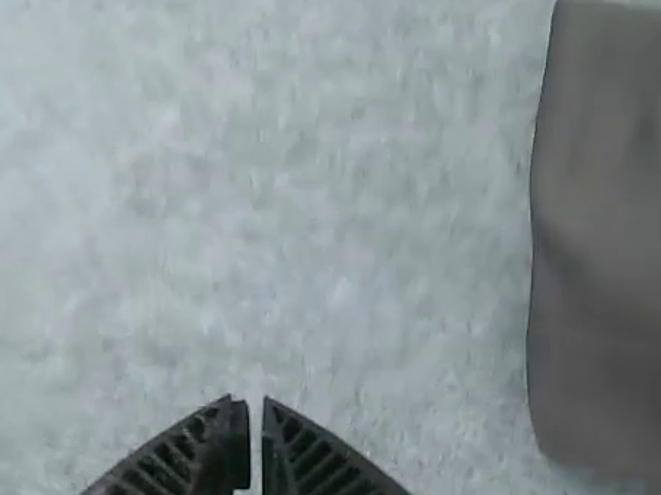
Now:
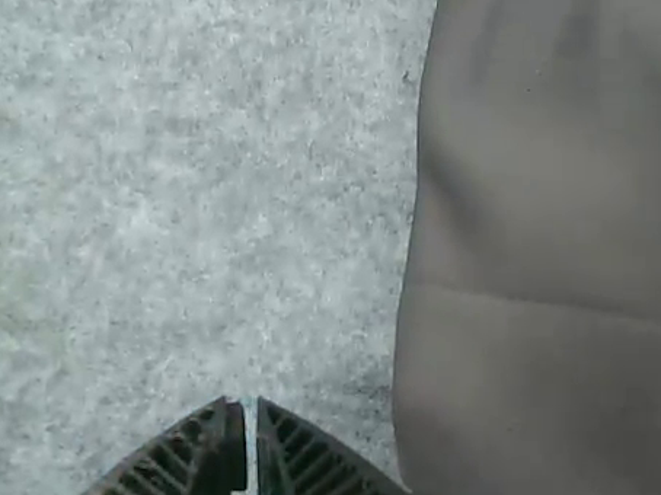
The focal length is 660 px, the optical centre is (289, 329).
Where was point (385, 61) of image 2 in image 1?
[497, 155]
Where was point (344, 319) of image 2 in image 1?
[487, 342]
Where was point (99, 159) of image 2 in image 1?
[310, 254]
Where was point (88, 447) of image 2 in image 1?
hidden
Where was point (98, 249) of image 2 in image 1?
[317, 314]
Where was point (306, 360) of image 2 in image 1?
[464, 372]
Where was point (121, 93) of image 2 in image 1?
[318, 207]
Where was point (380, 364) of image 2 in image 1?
[517, 370]
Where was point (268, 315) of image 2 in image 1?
[434, 344]
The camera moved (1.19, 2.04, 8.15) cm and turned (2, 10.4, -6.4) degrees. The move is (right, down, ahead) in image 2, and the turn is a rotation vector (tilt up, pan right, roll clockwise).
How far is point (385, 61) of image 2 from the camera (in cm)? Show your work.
Match in image 1: (497, 155)
Lens distortion: small
Corrected for the turn = (497, 155) rotated by (-2, -10.4, 6.4) degrees = (386, 203)
Shift in y = 203 - 61 = 142 px
Pixels from centre = 203 - 329 = -126 px
Depth = (focal length × move down - pixels from centre × move ahead) / shift = (660 × 2.04 - (-126) × 8.15) / 142 = (1346.4 - (-1026.9)) / 142 = 2373.3 / 142 = 16.7 cm
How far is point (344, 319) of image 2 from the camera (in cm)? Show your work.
Match in image 1: (487, 342)
Lens distortion: small
Corrected for the turn = (487, 342) rotated by (-2, -10.4, 6.4) degrees = (358, 379)
Shift in y = 379 - 319 = 60 px
Pixels from centre = 379 - 329 = 50 px
Depth = (focal length × move down - pixels from centre × move ahead) / shift = (660 × 2.04 - 50 × 8.15) / 60 = (1346.4 - 407.5) / 60 = 938.9 / 60 = 15.6 cm
